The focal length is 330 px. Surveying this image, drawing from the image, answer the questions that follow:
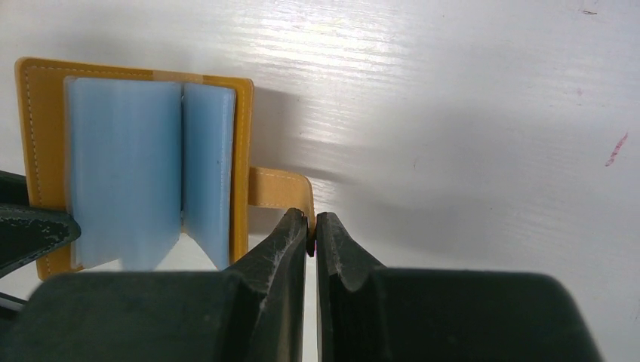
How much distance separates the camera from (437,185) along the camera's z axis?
0.591ft

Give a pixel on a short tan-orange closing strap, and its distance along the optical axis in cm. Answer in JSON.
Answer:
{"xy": [275, 188], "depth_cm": 16.0}

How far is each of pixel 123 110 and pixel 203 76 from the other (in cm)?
6.0

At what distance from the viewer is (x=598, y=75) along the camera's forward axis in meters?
0.152

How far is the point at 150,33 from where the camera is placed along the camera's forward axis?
196mm

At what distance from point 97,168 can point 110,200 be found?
16 millimetres

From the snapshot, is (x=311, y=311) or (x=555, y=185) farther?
(x=311, y=311)

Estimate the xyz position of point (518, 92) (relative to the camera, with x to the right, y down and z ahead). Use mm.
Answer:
(100, -44, 161)

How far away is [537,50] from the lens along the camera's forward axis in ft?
0.509

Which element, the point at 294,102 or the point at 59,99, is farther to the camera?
the point at 294,102

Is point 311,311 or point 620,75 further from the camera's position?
point 311,311

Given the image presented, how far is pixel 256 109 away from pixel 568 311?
0.592ft

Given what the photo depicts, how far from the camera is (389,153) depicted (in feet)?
0.596

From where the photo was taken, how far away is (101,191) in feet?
0.474

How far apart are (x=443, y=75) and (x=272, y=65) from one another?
9.3 centimetres

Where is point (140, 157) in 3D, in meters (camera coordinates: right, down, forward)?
(-0.080, -0.010, 0.147)

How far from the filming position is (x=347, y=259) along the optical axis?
88 mm

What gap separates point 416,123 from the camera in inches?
6.89
